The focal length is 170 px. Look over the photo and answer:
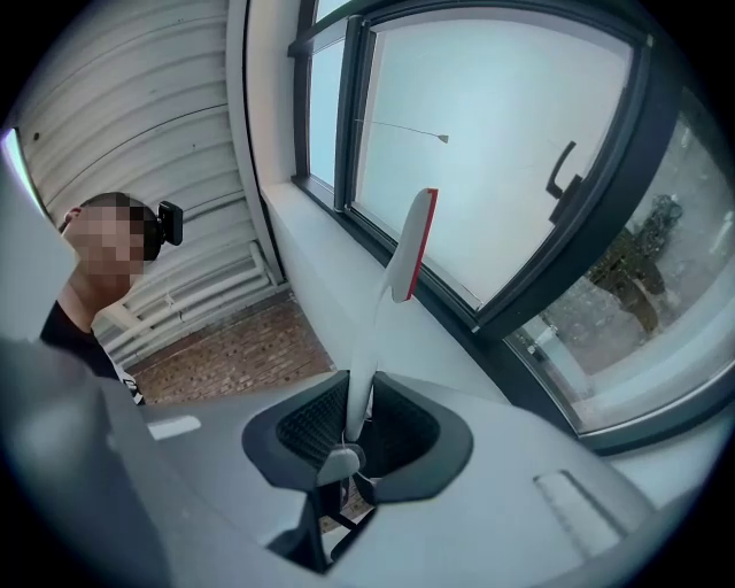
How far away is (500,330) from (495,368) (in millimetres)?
114

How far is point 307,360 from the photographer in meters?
1.38

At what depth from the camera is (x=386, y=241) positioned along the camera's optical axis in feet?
2.13

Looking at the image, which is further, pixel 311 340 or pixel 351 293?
pixel 311 340

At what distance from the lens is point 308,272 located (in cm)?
72.7

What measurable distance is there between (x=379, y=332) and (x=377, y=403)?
1.359 ft

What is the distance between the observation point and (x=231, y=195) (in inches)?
39.71

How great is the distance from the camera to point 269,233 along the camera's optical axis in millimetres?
1337

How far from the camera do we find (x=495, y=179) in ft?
1.05

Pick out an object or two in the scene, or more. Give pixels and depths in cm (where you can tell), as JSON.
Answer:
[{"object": "glass", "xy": [493, 125]}, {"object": "handle", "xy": [358, 391], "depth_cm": 9.8}]

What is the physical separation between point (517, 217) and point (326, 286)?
581 mm

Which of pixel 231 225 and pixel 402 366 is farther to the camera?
pixel 231 225

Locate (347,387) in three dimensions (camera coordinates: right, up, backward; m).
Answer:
(-0.011, -0.062, -0.098)

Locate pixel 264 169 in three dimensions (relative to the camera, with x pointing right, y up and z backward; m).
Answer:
(-0.643, 0.762, -0.896)

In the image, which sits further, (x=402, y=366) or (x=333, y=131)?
(x=333, y=131)

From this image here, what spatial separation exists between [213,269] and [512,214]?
6.293ft

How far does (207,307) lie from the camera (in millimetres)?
1179

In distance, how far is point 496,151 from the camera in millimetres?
282
